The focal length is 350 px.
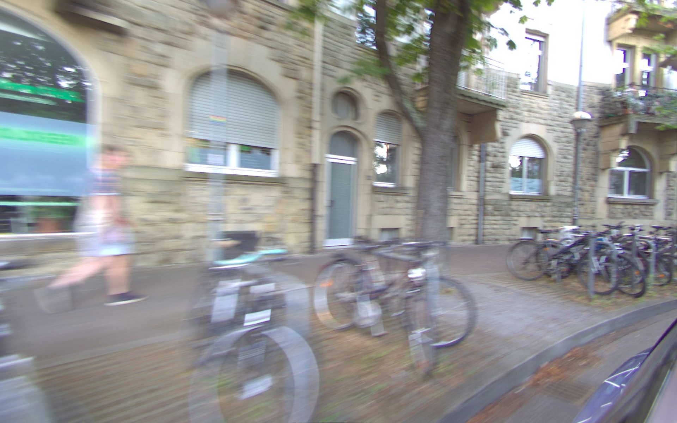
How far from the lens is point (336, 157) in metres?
8.87

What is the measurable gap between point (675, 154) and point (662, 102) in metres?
2.10

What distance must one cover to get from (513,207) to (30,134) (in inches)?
489

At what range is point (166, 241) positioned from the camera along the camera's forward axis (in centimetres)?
622

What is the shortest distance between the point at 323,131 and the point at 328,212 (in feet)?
6.29

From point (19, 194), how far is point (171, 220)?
2075 mm

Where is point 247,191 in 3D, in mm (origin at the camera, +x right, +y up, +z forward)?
(-1754, 319, 7117)

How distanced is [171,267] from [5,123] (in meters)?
2.99

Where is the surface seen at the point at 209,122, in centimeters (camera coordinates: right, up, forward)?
(-245, 160, 690)

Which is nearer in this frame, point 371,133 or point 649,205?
point 371,133

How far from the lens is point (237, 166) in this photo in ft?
24.0

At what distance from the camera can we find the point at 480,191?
11.5 metres

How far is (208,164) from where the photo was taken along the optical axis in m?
6.97

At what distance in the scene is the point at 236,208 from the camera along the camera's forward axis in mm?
6999

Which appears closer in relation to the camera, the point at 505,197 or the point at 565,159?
the point at 505,197

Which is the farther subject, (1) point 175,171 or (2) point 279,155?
(2) point 279,155

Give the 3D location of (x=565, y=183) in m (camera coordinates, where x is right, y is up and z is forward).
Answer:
(8.40, 0.83, 12.69)

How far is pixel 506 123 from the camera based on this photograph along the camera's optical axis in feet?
38.1

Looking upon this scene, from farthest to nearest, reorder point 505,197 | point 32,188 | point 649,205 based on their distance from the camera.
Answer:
1. point 649,205
2. point 505,197
3. point 32,188

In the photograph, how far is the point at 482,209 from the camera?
11455mm

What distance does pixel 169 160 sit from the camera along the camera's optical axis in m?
6.28

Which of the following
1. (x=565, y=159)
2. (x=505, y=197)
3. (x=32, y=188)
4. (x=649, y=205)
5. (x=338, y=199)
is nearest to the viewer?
(x=32, y=188)

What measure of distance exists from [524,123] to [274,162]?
8.99 metres
